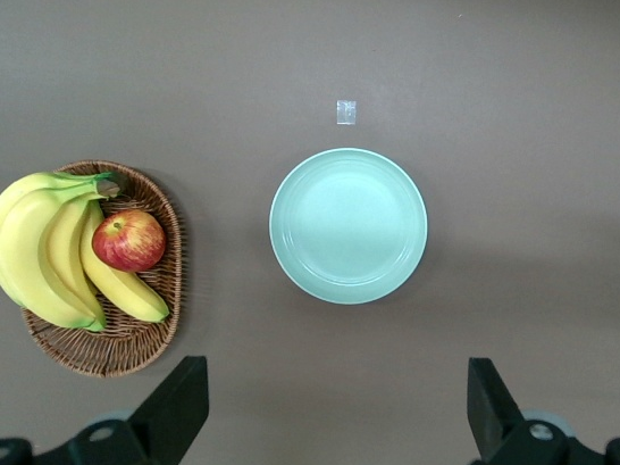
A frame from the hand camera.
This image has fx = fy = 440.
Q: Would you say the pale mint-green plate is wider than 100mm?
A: yes
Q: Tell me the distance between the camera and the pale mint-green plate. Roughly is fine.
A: approximately 568mm
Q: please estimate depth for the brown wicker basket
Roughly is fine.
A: approximately 580mm
